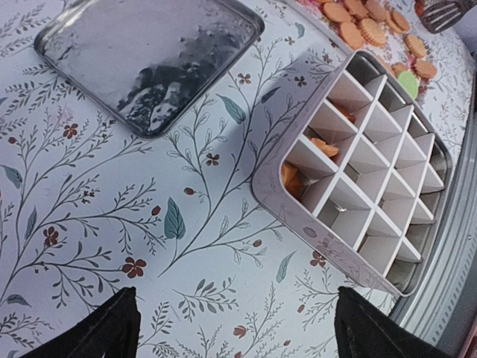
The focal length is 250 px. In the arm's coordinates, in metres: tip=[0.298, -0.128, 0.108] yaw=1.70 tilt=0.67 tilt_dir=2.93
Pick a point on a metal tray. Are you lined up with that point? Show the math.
Metal tray: at (144, 57)
Going straight down, the gripper lands at: (204, 262)
Gap right in the picture ~ -0.061 m
Gap up in the picture ~ 0.178 m
Picture right, in the arm's axes = (cos(yaw), sin(yaw)) = (cos(1.70), sin(1.70)) = (-0.129, 0.992)
Picture up, in the arm's axes = (-sin(yaw), cos(yaw)) = (-0.992, -0.129)
Move = gap right * picture right + gap up * picture up = -0.061 * (-0.129, 0.992) + 0.178 * (-0.992, -0.129) = (-0.169, -0.083) m
New position = tip + move = (0.298, -0.128) + (-0.169, -0.083) = (0.129, -0.211) m
Distance to move = sqrt((-0.169)**2 + (-0.083)**2) = 0.188 m
Lined up (within 0.02 m)? 0.188 >= 0.02, so no
